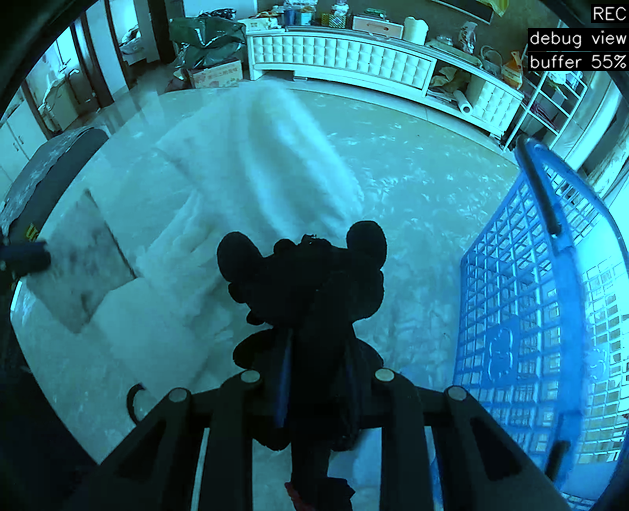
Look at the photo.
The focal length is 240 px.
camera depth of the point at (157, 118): 0.329 metres
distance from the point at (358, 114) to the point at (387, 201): 0.187 metres
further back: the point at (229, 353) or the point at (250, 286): the point at (229, 353)
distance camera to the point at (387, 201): 0.241 metres
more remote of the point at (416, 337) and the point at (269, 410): the point at (416, 337)
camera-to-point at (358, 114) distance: 0.319 metres
